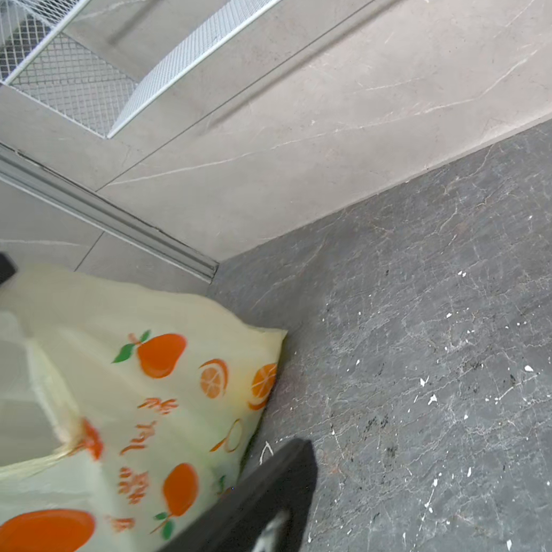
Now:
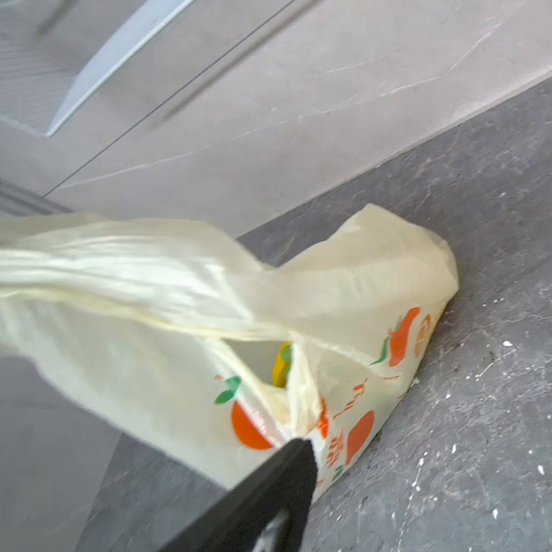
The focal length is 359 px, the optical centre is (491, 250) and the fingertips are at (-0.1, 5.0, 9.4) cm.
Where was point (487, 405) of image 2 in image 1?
[505, 430]
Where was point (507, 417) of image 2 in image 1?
[526, 445]
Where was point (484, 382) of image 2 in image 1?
[503, 406]
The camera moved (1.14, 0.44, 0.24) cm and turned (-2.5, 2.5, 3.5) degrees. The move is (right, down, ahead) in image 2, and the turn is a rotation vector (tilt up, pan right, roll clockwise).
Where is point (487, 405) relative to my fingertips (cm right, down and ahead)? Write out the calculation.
Match in image 1: (505, 430)
Lens distortion: small
With the camera's turn undone = (505, 430) rotated by (2.5, -2.5, -3.5) degrees = (499, 410)
Shift in x = 499 − 487 = 12 px
Pixels from centre = 499 − 491 = 8 px
Depth = (focal length × move right − pixels from centre × move ahead) / shift = (359 × 1.14 − 8 × 0.24) / 12 = (409.26 − 1.92) / 12 = 407.34 / 12 = 33.9 cm
Right of the camera ≈ -0.3 cm
Down from the camera ≈ 13.7 cm
From the fingertips = (right, down, depth) − fingertips = (-0.3, 13.7, 33.9) − (-0.1, 5.0, 9.4) = (-0.2, 8.7, 24.5) cm
Between the fingers? no
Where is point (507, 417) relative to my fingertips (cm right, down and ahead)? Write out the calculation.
Match in image 1: (526, 445)
Lens distortion: small, but non-square pixels can throw off triangulation
Depth by eye ≈ 32.4 cm
Right of the camera ≈ 1.5 cm
Down from the camera ≈ 14.1 cm
From the fingertips = (right, down, depth) − fingertips = (1.5, 14.1, 32.4) − (-0.1, 5.0, 9.4) = (1.6, 9.1, 23.0) cm
Between the fingers? no
